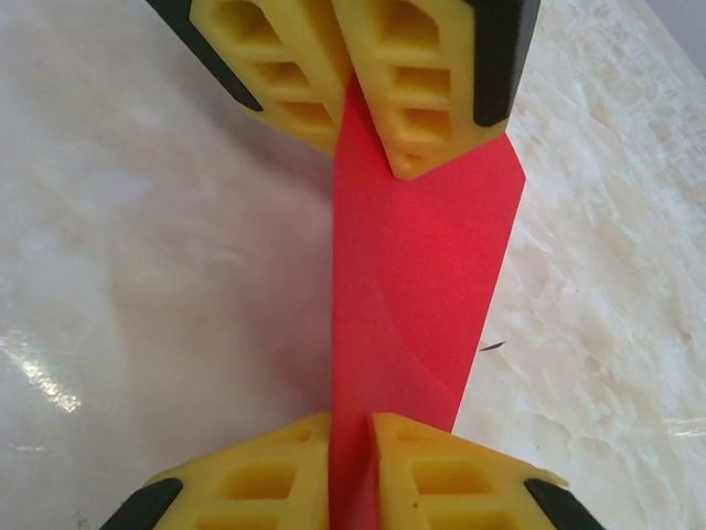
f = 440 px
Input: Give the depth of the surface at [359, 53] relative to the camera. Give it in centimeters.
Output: Maybe 6.9 cm.
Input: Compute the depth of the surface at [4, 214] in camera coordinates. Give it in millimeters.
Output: 99 mm, roughly.
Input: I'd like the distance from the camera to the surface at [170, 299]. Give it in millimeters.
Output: Maybe 112 mm.
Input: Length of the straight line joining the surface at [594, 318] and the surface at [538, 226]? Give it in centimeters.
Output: Around 5.1 cm, point to point.
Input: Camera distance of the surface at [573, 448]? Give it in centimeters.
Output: 16.9 cm from the camera.
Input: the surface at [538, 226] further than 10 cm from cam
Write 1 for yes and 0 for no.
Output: 1
